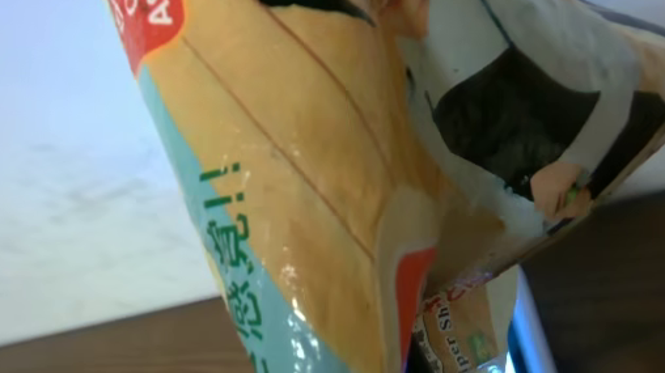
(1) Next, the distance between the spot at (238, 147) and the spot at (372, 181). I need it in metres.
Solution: approximately 0.020 m
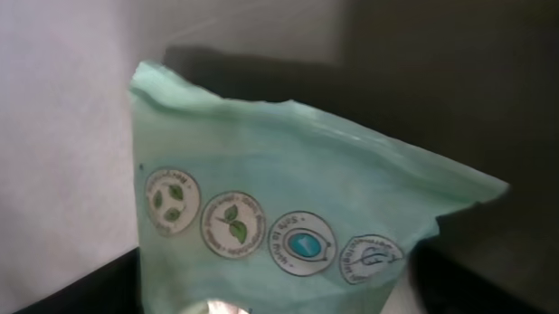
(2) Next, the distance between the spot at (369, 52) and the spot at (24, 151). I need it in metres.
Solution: approximately 0.113 m
